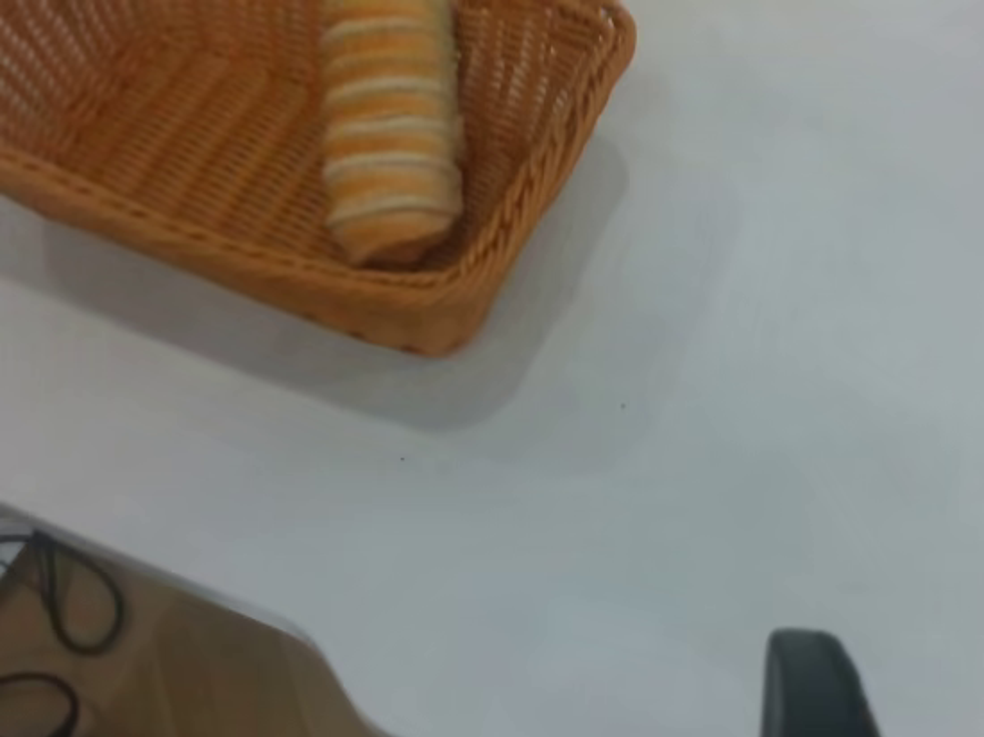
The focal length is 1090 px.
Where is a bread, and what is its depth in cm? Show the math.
Location: (385, 115)
Endpoints: (323, 133), (461, 131)
Apparent span = sqrt((461 - 323)^2 + (133 - 131)^2) = 138 px
Real span ≈ 6.2 cm
Depth = focal length * real span / apparent span = 1090 * 6.2 / 138 = 49.0 cm
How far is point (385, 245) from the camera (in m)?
0.482
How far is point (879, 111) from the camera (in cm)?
59.5
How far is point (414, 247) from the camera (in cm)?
48.7
